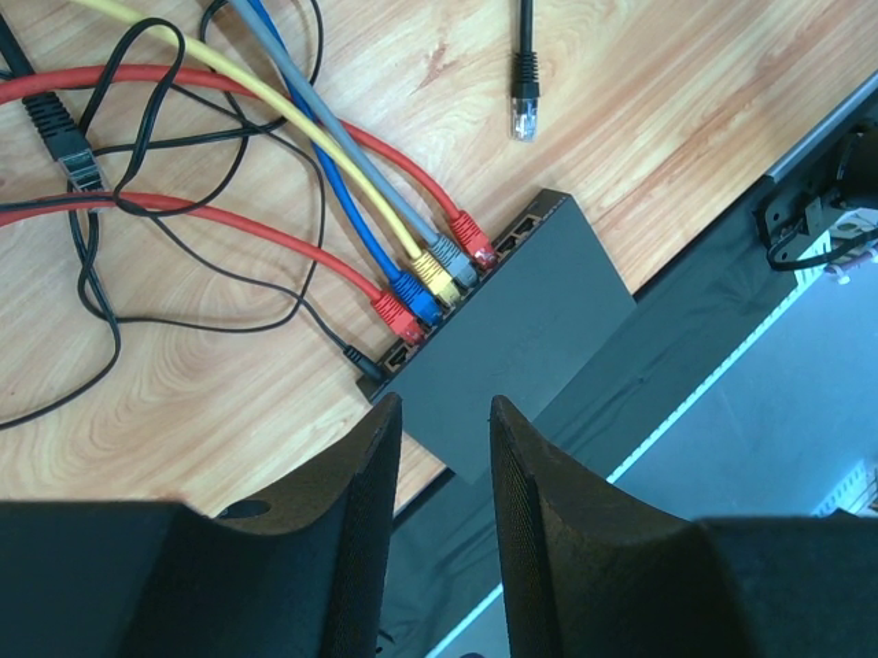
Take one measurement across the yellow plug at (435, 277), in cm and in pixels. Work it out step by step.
Real size: about 3.2 cm
Endpoints: (417, 258), (456, 300)
Apparent size = sqrt((456 - 417)^2 + (300 - 258)^2) = 57 px
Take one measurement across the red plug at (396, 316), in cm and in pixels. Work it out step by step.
Real size: about 3.2 cm
Endpoints: (379, 299), (420, 341)
Apparent size = sqrt((420 - 379)^2 + (341 - 299)^2) = 59 px
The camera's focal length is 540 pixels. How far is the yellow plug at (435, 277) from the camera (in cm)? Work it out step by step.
Depth = focal length * real size / apparent size = 540 * 3.2 / 57 = 30.3 cm
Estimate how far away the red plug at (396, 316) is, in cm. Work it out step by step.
Depth = focal length * real size / apparent size = 540 * 3.2 / 59 = 29.3 cm
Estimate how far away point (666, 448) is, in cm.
45.7
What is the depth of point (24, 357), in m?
0.23
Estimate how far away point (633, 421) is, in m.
0.42
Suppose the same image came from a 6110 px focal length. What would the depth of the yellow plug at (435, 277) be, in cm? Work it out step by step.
Depth = focal length * real size / apparent size = 6110 * 3.2 / 57 = 343.0 cm
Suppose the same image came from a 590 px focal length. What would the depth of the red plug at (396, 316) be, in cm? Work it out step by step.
Depth = focal length * real size / apparent size = 590 * 3.2 / 59 = 32.0 cm
